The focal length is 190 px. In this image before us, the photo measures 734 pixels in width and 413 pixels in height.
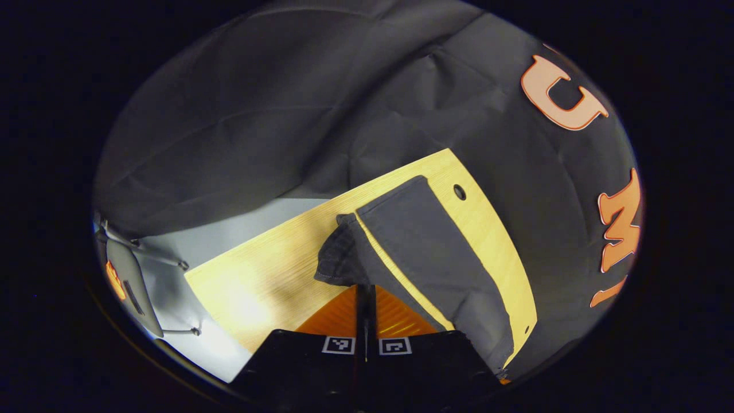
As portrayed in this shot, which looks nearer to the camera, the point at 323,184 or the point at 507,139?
the point at 507,139

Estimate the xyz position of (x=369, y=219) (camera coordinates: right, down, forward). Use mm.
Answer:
(6, 17, 292)

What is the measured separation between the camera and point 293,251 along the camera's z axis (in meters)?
0.22

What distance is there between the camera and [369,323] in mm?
85

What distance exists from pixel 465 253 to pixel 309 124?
636mm

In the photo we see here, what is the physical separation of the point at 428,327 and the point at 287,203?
40.44 inches

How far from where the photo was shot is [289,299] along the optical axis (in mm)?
196

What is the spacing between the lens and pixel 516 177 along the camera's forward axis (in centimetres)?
43.8

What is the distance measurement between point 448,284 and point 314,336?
0.32 meters

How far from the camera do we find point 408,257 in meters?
0.30

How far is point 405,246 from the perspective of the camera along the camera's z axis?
0.30 metres

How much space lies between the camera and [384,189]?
330 mm

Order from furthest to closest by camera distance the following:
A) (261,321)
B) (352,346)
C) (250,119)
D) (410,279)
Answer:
(250,119), (410,279), (261,321), (352,346)

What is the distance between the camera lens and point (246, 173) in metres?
0.61

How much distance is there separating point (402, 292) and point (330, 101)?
0.61m

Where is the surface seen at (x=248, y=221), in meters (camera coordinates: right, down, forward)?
(-0.647, 0.073, 0.862)

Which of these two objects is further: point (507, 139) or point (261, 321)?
point (507, 139)
